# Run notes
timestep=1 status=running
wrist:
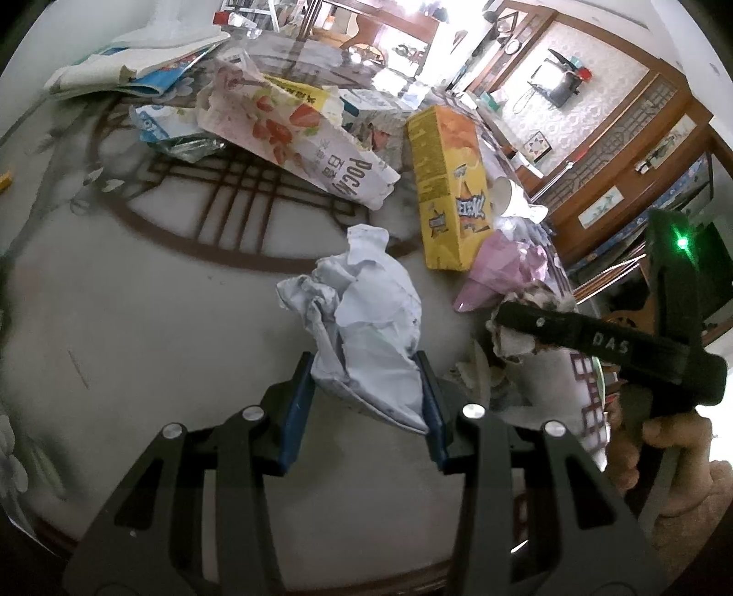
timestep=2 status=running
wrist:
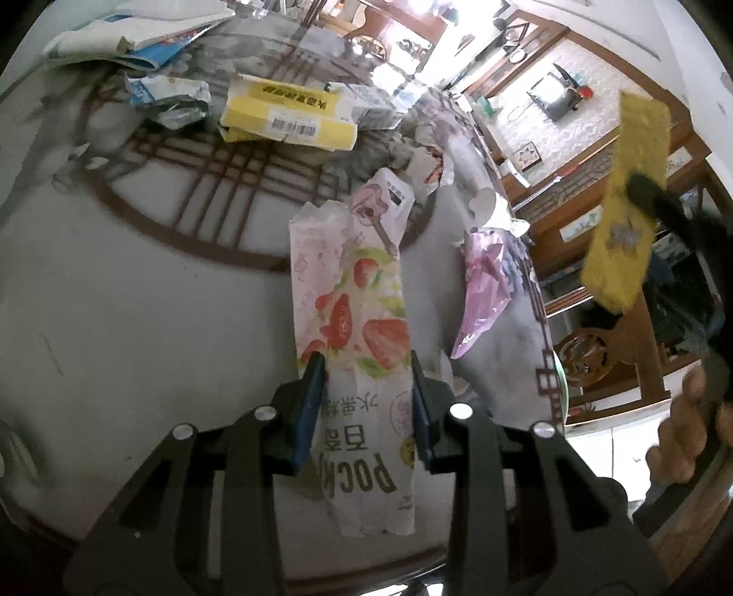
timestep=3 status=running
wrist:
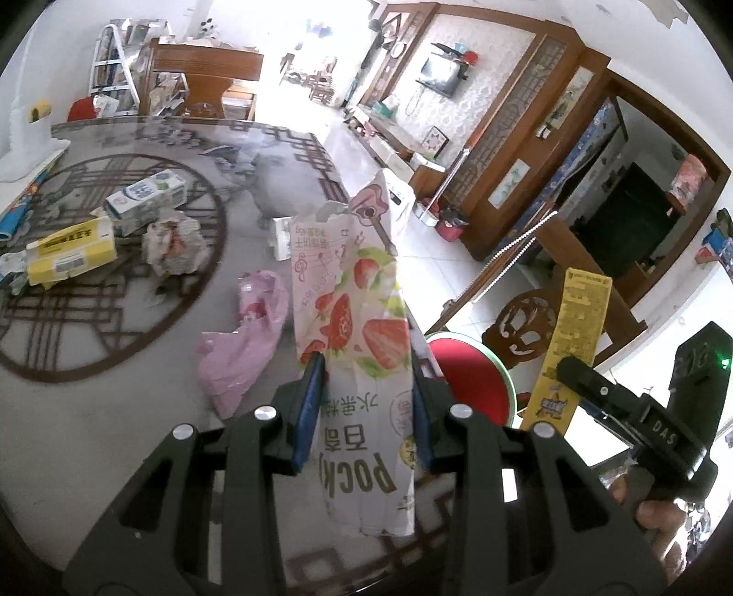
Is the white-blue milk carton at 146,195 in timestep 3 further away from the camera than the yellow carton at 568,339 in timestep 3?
Yes
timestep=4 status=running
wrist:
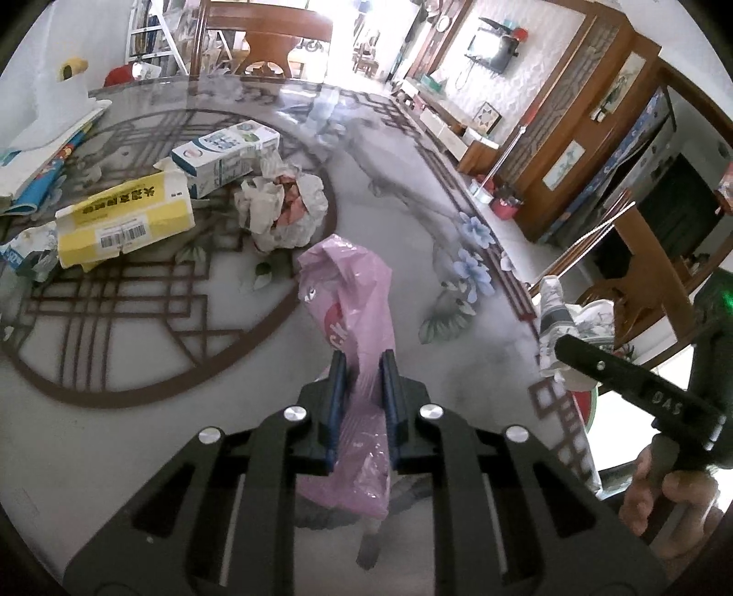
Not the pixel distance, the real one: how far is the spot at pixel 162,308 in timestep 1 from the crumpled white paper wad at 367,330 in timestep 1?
~11.2cm
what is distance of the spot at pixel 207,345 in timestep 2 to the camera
~12.8cm
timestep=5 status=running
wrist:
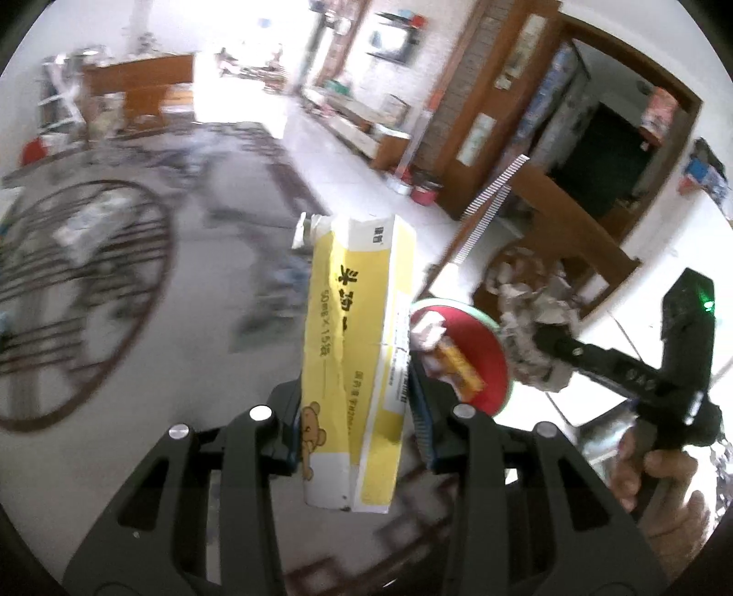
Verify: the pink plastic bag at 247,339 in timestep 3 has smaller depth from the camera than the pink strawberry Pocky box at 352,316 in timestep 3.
No
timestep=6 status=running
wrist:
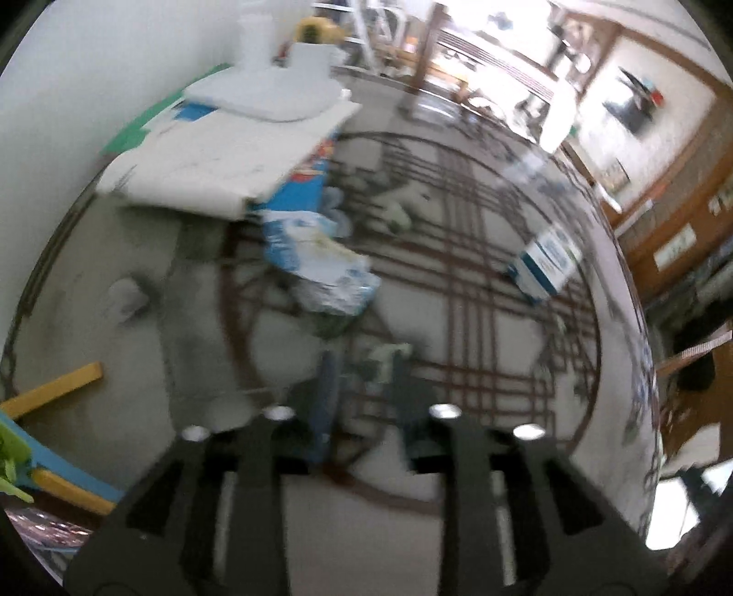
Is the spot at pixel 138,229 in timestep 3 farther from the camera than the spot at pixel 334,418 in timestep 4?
Yes
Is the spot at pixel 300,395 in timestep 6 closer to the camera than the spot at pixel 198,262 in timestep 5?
Yes
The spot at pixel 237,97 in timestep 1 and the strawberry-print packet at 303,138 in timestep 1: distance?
~5.6cm
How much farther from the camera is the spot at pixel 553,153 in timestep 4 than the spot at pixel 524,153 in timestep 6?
132.4cm
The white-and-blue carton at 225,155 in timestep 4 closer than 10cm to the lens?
No
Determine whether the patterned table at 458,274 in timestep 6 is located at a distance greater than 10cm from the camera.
Yes
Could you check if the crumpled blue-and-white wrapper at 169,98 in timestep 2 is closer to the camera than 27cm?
Yes
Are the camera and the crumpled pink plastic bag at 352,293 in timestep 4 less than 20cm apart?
Yes
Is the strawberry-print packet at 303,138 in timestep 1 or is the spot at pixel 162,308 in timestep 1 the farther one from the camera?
The strawberry-print packet at 303,138 in timestep 1
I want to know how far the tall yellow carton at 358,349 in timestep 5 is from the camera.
~9.0cm
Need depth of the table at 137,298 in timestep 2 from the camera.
~11.3cm
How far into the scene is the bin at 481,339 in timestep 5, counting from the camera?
~47.9cm
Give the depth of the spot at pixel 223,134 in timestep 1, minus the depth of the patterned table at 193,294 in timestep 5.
-8.6cm
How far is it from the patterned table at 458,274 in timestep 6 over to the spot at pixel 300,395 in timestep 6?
~19.2cm
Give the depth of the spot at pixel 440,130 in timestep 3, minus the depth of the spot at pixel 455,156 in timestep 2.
212.7cm
